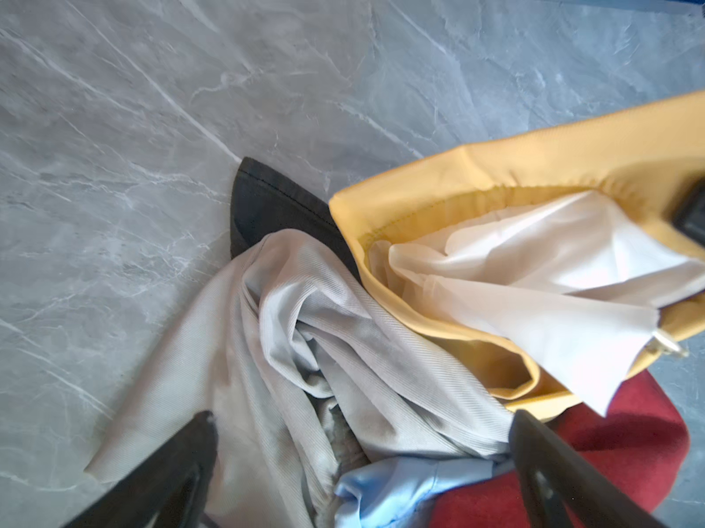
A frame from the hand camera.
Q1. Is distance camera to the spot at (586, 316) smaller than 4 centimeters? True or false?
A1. False.

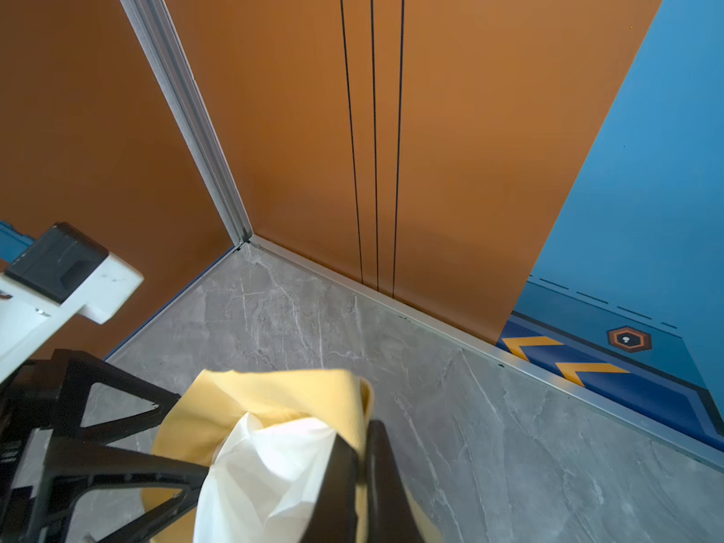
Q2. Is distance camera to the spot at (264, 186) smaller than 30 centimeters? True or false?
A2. False.

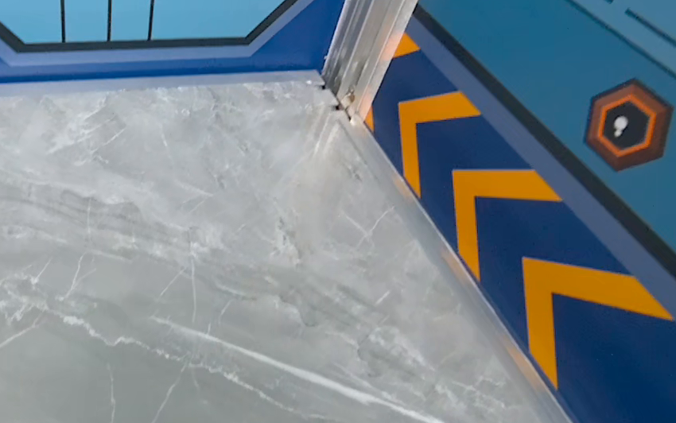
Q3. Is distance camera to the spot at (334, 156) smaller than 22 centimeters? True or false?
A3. False.

